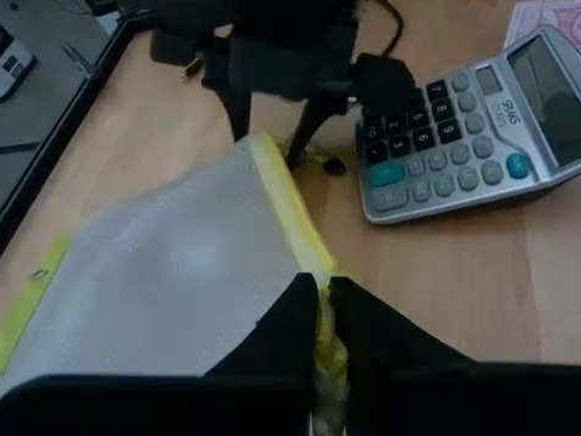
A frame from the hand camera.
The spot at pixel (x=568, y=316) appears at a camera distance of 21 cm.
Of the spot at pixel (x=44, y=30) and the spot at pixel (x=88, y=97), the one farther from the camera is the spot at pixel (x=44, y=30).
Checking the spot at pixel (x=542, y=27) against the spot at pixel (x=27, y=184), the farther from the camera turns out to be the spot at pixel (x=27, y=184).
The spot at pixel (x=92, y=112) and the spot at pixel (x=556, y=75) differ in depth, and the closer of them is the spot at pixel (x=556, y=75).
